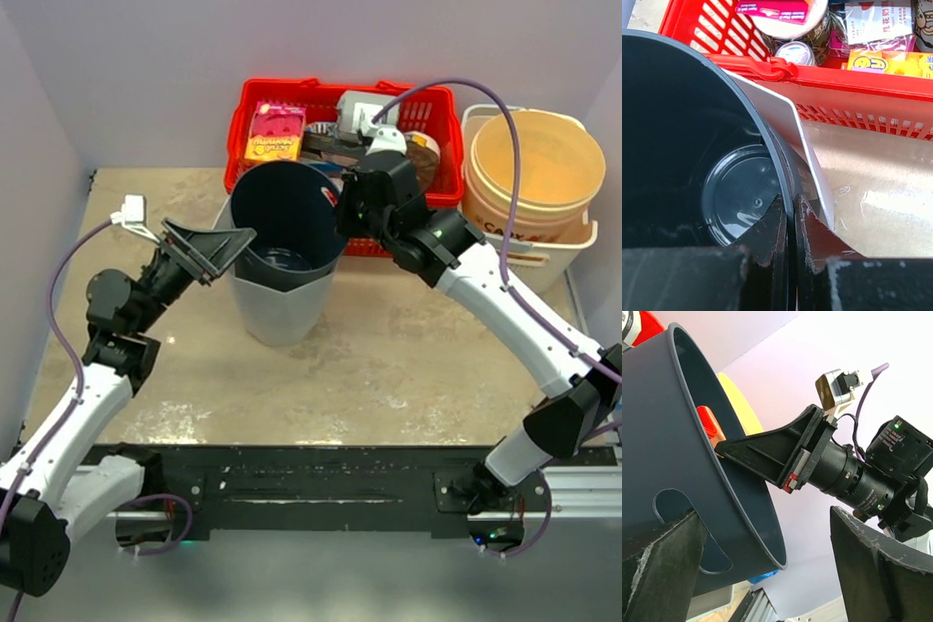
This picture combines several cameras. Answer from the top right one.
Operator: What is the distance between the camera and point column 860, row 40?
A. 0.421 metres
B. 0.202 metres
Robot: A
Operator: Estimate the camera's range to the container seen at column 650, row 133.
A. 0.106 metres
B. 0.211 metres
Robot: B
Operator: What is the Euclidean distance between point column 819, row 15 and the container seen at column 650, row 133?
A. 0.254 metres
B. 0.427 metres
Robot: A
